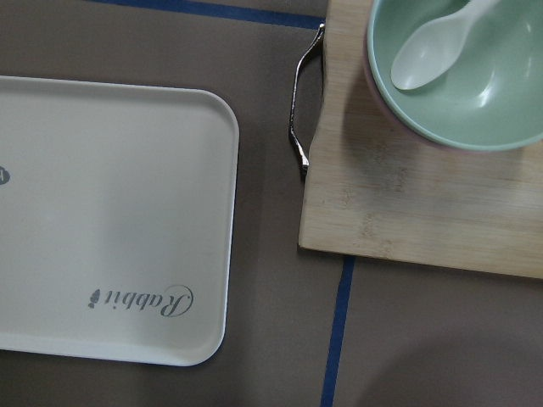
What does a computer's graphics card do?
It produces the images that are shown on the screen.

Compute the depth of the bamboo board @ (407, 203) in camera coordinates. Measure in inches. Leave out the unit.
11.8

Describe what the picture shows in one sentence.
A white tray with writing on it lies on a dark surface with blue lines, next to a wooden board with a metal handle that holds a pale green bowl with a white spoon in it.

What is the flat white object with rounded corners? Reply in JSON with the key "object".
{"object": "tray"}

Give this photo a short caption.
Tableware seen from above

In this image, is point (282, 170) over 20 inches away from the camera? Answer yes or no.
No.

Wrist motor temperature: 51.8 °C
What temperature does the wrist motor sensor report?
51.8 °C

